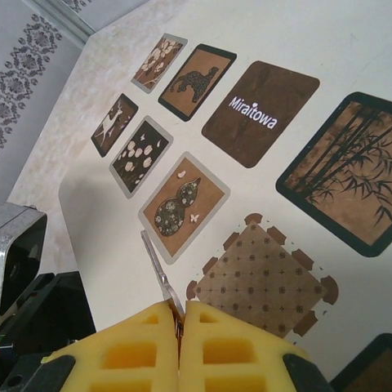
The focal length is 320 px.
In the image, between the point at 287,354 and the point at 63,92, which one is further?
the point at 63,92

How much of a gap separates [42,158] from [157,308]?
0.54m

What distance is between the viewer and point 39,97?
67.5 centimetres

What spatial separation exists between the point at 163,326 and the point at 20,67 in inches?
28.95

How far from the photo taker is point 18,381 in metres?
0.14

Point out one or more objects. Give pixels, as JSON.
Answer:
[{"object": "key", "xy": [156, 263]}]

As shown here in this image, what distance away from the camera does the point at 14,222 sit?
151 mm

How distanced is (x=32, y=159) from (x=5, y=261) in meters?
0.51

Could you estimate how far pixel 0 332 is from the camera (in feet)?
0.55

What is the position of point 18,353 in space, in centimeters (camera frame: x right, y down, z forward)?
(-9.0, 8.0, 15.4)

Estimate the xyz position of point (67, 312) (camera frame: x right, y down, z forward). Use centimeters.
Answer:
(-8.5, 7.7, 20.6)

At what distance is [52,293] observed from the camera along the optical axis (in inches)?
7.75

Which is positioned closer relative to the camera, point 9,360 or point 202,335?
point 202,335

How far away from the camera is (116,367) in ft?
0.23

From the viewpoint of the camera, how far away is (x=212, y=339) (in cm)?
7.1

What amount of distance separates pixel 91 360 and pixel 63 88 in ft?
2.48

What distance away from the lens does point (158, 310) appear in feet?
0.28

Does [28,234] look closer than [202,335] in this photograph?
No
